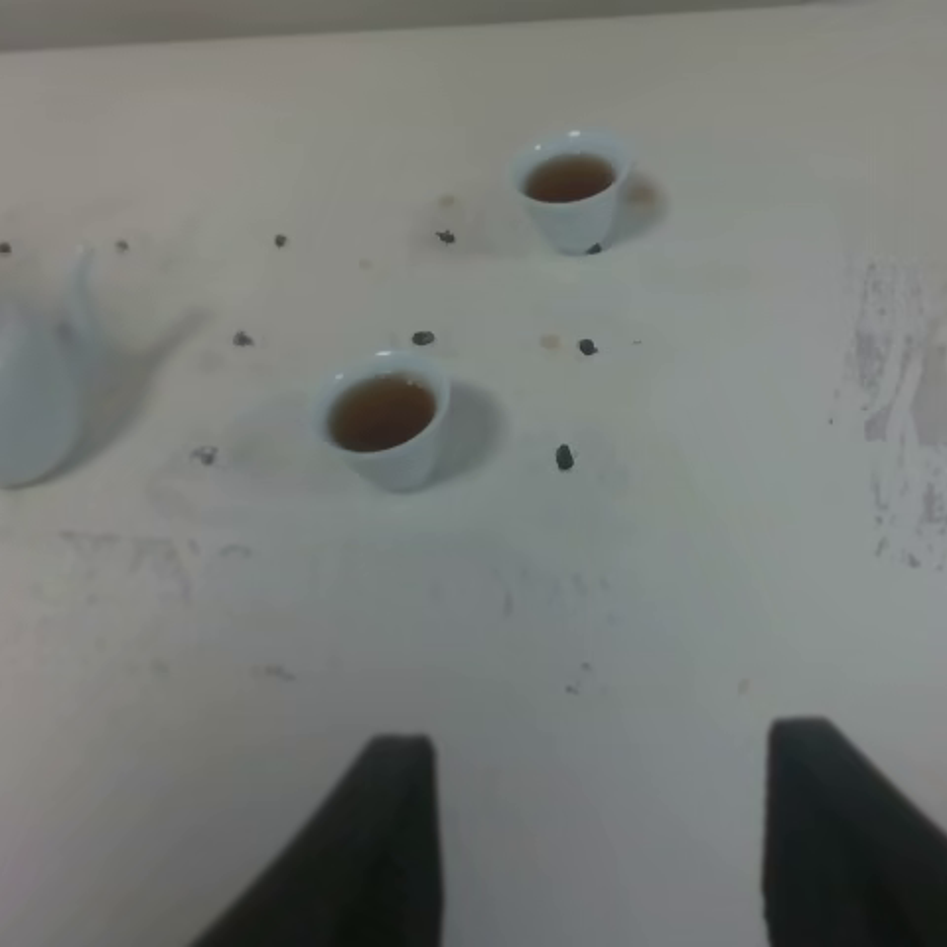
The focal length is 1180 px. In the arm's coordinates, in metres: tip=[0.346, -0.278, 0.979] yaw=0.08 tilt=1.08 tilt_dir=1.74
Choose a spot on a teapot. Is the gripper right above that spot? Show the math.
Teapot: pixel (2, 375)
Going straight down, the gripper lands: below the image
Gap right in the image ≈ -0.257 m
Gap up in the image ≈ 0.286 m
Image right, in the arm's axes = (cos(yaw), sin(yaw)) = (cos(0.08), sin(0.08)) = (0.997, 0.080)
Image up, in the arm's axes = (-sin(yaw), cos(yaw)) = (-0.080, 0.997)
Move = gap right * image right + gap up * image up = -0.257 * (0.997, 0.080) + 0.286 * (-0.080, 0.997) = (-0.279, 0.265) m
Goal = tip + move = (0.346, -0.278) + (-0.279, 0.265) = (0.067, -0.013) m
Length of the move = sqrt((-0.279)^2 + 0.265^2) = 0.385 m
Lined up (within 0.02 m)? 0.385 >= 0.02, so no
